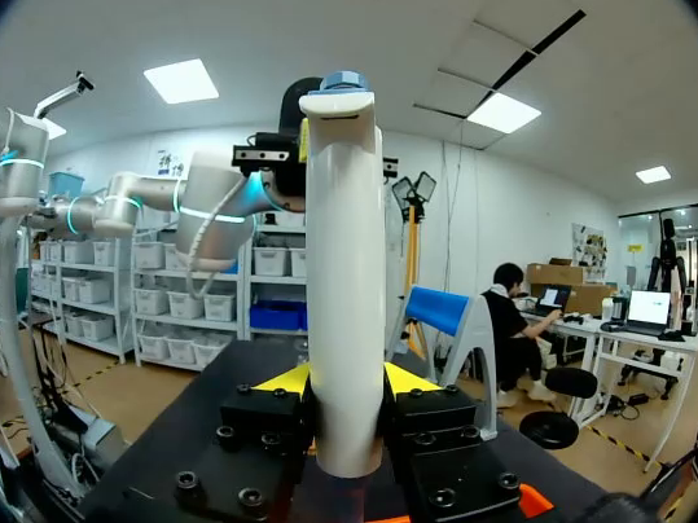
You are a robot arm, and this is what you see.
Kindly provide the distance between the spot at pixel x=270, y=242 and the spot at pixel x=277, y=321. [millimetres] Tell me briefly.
distance from the spot at pixel x=270, y=242 to the spot at pixel x=277, y=321 is roughly 807 millimetres
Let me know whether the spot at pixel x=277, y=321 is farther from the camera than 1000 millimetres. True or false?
true
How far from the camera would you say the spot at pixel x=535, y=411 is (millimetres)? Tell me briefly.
The spot at pixel x=535, y=411 lies at roughly 1549 millimetres from the camera.
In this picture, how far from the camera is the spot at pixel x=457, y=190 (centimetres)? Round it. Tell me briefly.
Relative to the camera, the spot at pixel x=457, y=190 sits at a depth of 294 centimetres.
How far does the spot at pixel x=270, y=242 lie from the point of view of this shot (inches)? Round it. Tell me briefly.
From the lens, the spot at pixel x=270, y=242 is about 99 inches away.
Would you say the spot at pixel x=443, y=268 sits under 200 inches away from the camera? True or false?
true
